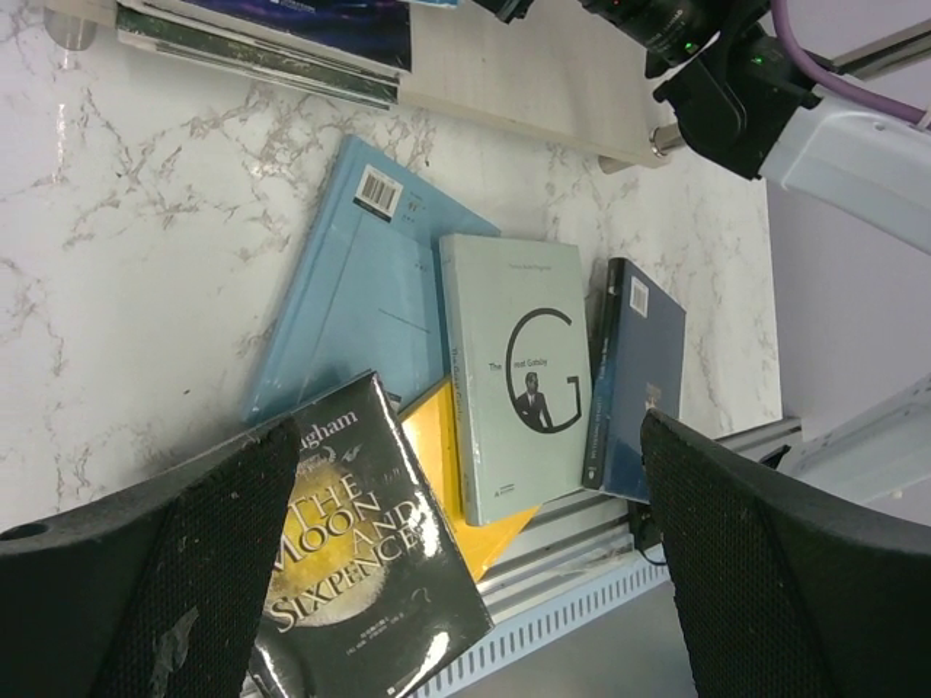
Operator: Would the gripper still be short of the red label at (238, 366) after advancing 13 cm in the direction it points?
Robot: This image doesn't seem to have a red label in it.
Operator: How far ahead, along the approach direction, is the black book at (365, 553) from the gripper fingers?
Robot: about 5.5 cm
